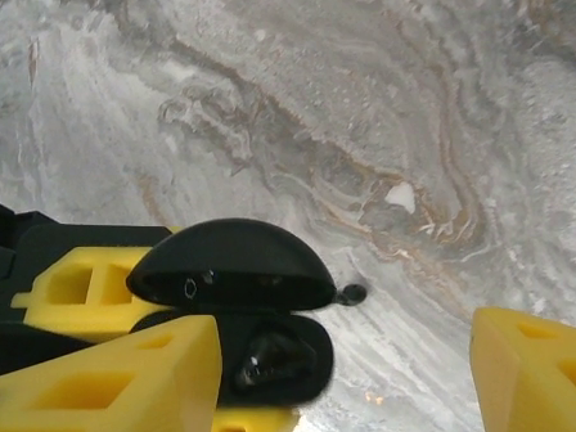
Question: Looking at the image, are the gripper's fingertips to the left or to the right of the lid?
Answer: right

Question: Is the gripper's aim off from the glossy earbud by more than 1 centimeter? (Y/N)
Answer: Y

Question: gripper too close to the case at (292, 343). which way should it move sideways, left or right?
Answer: right

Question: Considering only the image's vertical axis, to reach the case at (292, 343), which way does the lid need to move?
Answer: down

